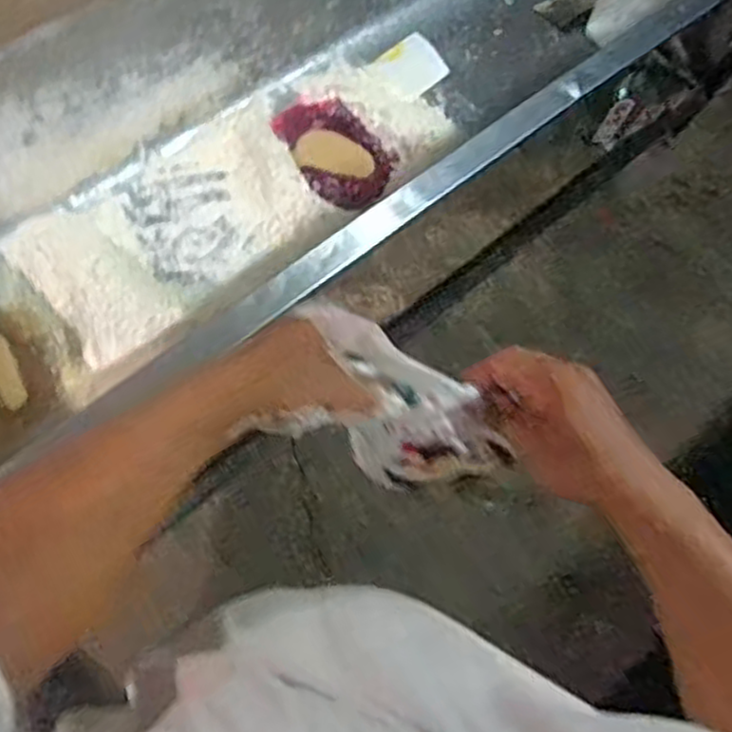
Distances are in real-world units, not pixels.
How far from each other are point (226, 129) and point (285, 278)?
49.8 centimetres

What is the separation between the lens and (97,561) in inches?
15.78

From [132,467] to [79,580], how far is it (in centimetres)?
6.8

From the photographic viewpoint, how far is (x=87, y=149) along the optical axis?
1.04 m

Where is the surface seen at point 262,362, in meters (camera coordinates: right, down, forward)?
(-0.069, -0.005, 0.479)

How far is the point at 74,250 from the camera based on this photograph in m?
1.06

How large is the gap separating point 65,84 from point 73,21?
0.284 feet

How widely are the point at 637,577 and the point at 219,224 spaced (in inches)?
32.35

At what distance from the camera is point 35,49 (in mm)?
888

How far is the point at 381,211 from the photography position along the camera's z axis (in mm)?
881

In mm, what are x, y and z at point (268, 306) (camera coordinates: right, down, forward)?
(-111, -69, 809)

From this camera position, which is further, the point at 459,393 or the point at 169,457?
the point at 459,393

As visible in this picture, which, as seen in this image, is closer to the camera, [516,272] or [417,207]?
[417,207]

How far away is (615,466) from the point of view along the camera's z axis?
1.739 feet

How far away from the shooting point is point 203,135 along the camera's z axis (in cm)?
118.0

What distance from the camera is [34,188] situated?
1.03 meters

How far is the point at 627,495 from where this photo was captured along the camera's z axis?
0.53 meters

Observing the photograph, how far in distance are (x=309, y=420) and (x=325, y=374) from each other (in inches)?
1.63

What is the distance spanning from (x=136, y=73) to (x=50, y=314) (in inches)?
15.02

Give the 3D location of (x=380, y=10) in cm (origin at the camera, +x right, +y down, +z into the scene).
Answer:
(2.2, -65.9, 133.4)

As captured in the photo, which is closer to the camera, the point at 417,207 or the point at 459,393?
the point at 459,393

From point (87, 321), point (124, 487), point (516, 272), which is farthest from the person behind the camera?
point (516, 272)

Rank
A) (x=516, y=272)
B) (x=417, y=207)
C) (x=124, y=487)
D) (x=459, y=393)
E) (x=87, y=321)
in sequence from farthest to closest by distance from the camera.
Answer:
1. (x=516, y=272)
2. (x=87, y=321)
3. (x=417, y=207)
4. (x=459, y=393)
5. (x=124, y=487)
